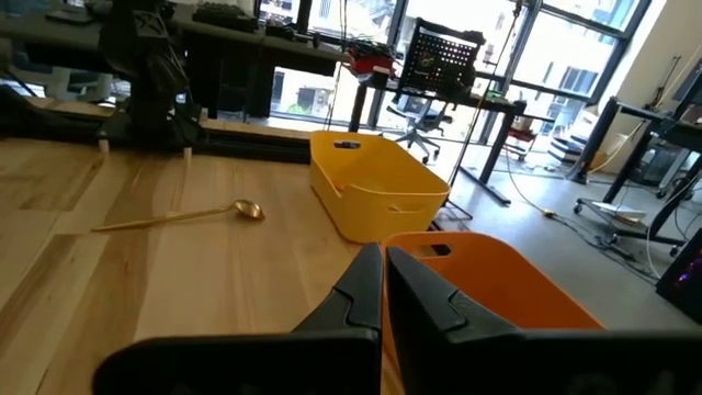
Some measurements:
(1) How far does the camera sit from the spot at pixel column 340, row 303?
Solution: 0.067 m
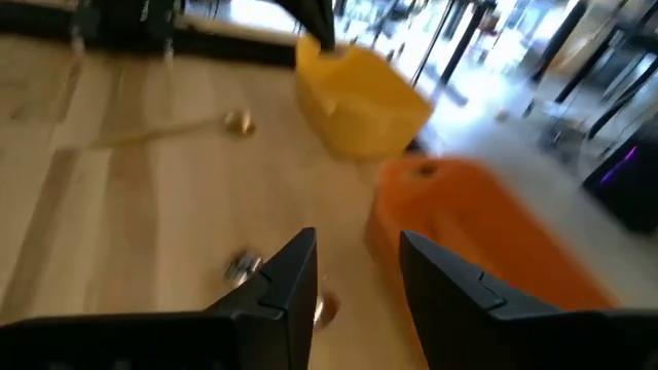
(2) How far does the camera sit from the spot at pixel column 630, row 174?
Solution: 2.197 m
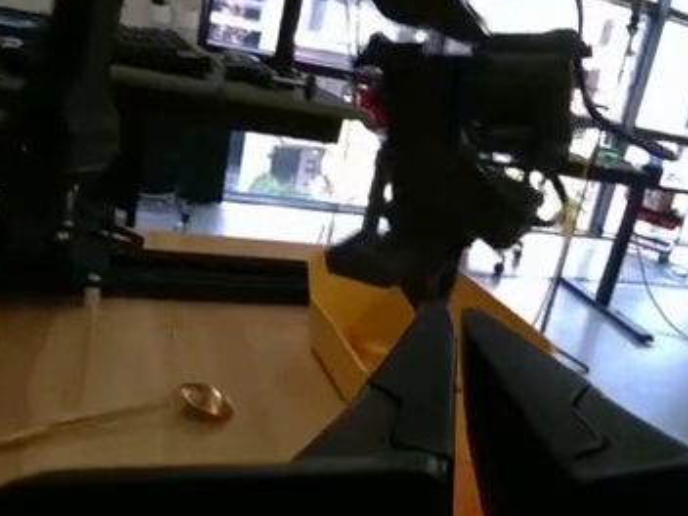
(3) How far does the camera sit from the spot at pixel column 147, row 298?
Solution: 0.602 m
